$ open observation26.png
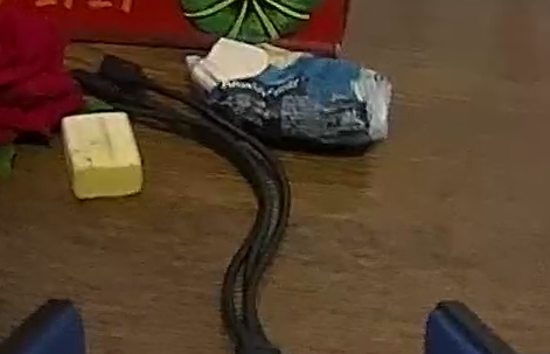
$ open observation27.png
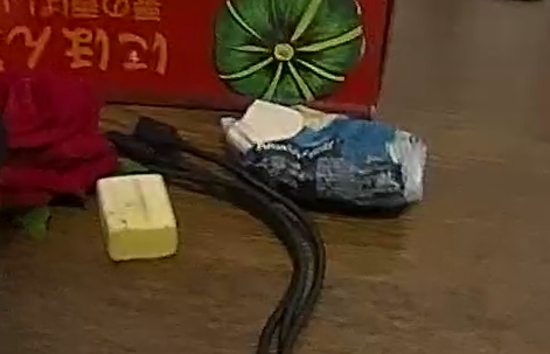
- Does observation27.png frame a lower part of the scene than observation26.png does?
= no
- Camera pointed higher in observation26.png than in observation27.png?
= no
